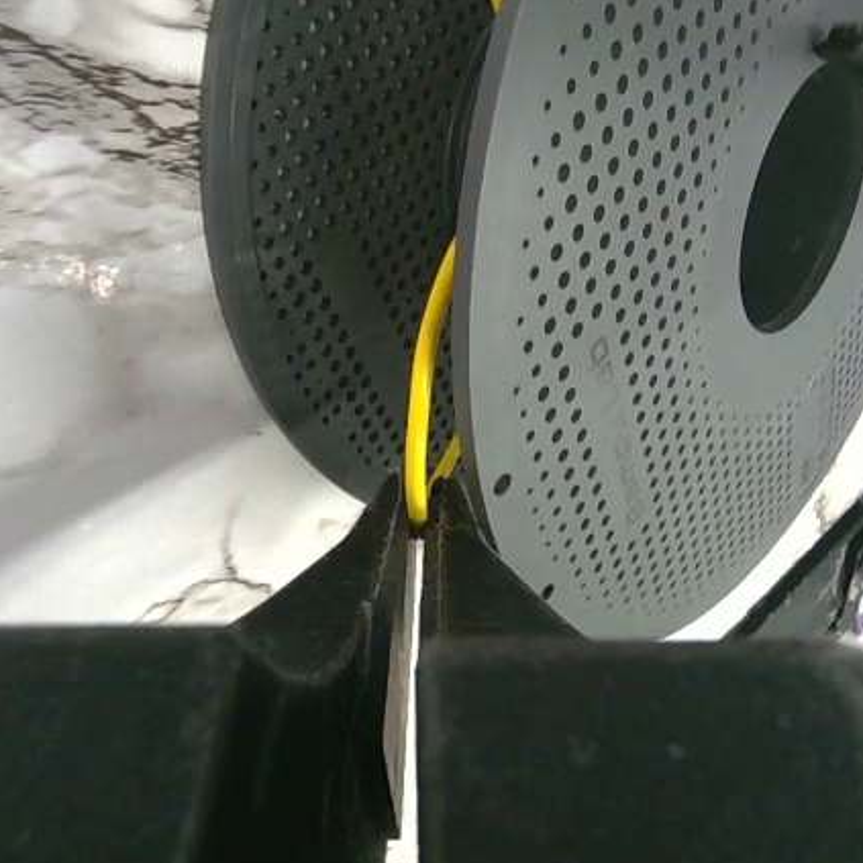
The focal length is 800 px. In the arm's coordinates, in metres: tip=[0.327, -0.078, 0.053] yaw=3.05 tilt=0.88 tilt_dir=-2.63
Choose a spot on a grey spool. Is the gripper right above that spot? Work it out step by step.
Grey spool: pixel (678, 266)
Where the gripper would land: (424, 498)
Error right in the picture: about 0.027 m
Error up in the picture: about 0.045 m
Picture right, in the arm's axes = (cos(yaw), sin(yaw)) = (cos(3.05), sin(3.05)) = (-0.996, 0.091)
Picture up, in the arm's axes = (-sin(yaw), cos(yaw)) = (-0.091, -0.996)
Move = error right * picture right + error up * picture up = 0.027 * (-0.996, 0.091) + 0.045 * (-0.091, -0.996) = (-0.031, -0.042) m
Target = tip + move = (0.327, -0.078) + (-0.031, -0.042) = (0.296, -0.120) m
Distance to move = sqrt((-0.031)^2 + (-0.042)^2) = 0.052 m
Lined up (within 0.02 m)? 0.052 >= 0.02, so no
